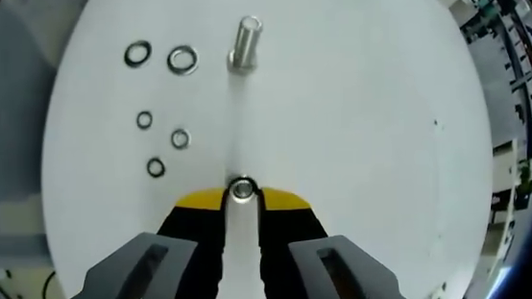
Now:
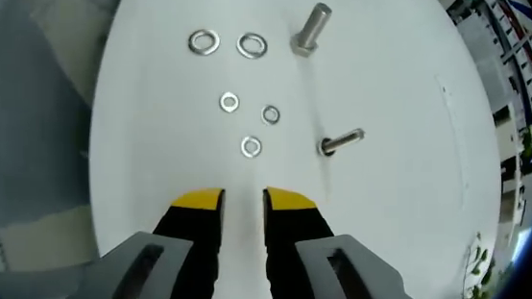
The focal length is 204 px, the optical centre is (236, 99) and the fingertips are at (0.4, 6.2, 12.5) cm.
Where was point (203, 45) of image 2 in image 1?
[137, 57]
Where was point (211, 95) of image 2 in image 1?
[131, 111]
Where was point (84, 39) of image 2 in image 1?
[56, 33]
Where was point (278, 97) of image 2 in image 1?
[195, 120]
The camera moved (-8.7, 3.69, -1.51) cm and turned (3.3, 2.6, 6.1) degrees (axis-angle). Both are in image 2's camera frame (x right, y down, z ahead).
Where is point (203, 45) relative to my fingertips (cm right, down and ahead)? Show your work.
Same point in image 1: (137, 57)
Lens distortion: too large to triangulate
Depth: about 21.9 cm
Right of the camera: about -3.7 cm
Down from the camera: about -6.0 cm
From the fingertips = (right, down, depth) - fingertips = (-3.7, -6.0, 21.9) - (0.4, 6.2, 12.5) = (-4.1, -12.2, 9.4) cm
Is that point where the fingertips would close? no
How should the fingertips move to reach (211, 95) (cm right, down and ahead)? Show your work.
Same point in image 1: (131, 111)
Lens distortion: too large to triangulate
Depth: about 19.6 cm
Right of the camera = (x - centre x) * depth / focal length = (211 - 236) * 19.6 / 204 = -2.4 cm
Down from the camera = (y - centre y) * depth / focal length = (95 - 99) * 19.6 / 204 = -0.4 cm
From the fingertips = (right, down, depth) - fingertips = (-2.4, -0.4, 19.6) - (0.4, 6.2, 12.5) = (-2.8, -6.6, 7.1) cm
Is that point where the fingertips would close? no
